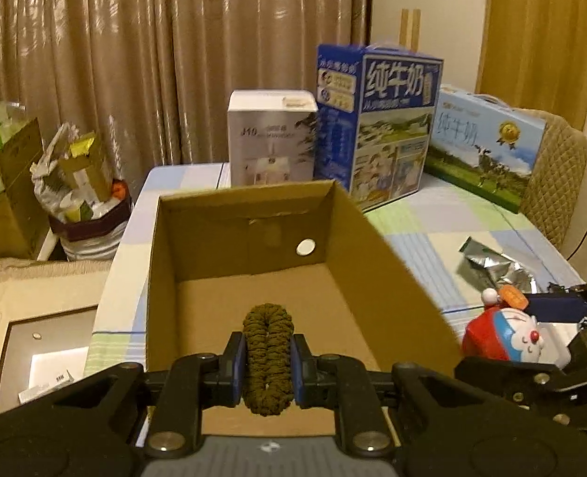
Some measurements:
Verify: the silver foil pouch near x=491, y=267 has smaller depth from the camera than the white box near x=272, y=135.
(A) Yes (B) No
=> A
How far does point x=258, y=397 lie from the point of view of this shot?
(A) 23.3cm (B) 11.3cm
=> B
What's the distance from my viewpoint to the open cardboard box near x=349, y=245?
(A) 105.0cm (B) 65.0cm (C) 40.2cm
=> C
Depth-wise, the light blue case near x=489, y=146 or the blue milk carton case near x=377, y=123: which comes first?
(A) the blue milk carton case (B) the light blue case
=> A
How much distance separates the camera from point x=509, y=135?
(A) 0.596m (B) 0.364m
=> A
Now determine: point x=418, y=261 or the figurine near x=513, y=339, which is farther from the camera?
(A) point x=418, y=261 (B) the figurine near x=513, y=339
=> A
